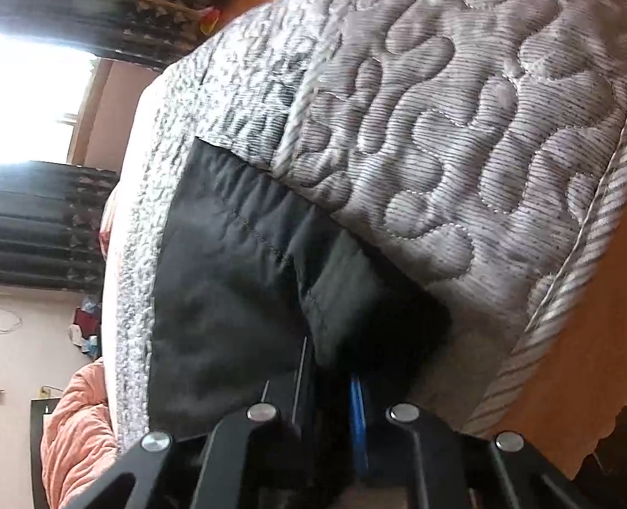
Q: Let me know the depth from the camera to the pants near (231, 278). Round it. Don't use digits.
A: Eighteen centimetres.
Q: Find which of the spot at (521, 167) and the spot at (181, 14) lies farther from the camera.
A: The spot at (181, 14).
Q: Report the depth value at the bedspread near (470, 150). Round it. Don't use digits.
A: Eleven centimetres.
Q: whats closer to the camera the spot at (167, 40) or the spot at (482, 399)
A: The spot at (482, 399).
